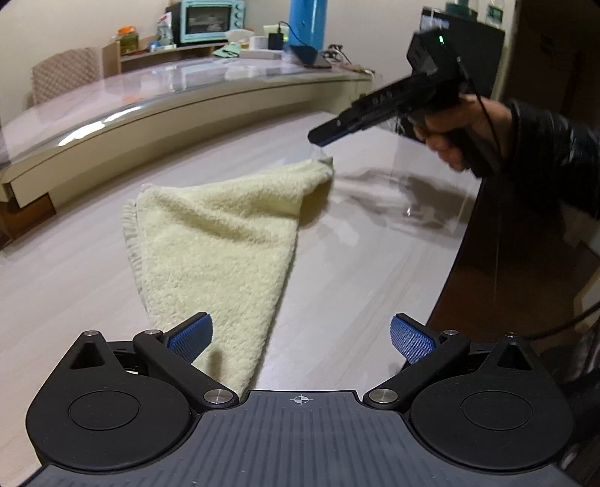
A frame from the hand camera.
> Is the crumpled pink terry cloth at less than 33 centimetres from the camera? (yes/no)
Crumpled pink terry cloth not visible.
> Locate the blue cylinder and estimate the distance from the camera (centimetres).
(306,22), 68.2 centimetres
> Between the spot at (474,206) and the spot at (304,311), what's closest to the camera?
The spot at (304,311).
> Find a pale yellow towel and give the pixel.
(218,239)
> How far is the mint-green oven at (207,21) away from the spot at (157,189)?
Approximately 160.9 centimetres.
